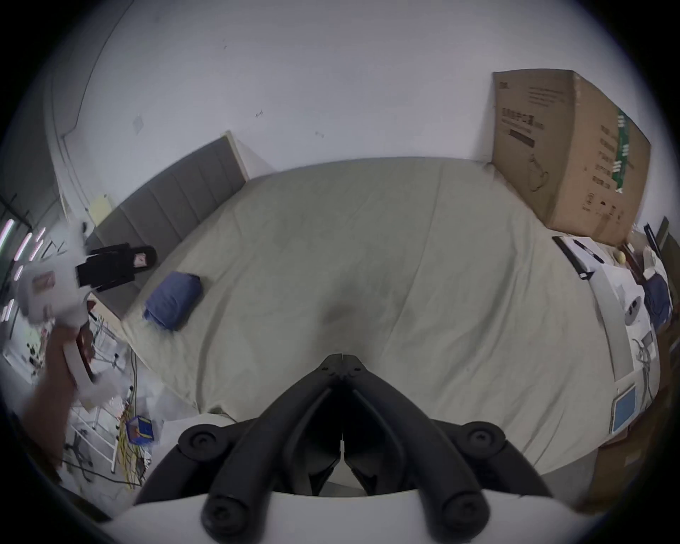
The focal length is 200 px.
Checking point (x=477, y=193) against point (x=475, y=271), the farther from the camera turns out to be point (x=477, y=193).
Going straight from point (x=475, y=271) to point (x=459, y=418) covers 277 mm.
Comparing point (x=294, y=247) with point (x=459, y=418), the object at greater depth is point (x=294, y=247).
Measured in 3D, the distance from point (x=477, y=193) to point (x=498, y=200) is 76 mm.
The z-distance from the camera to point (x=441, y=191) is 585 mm.
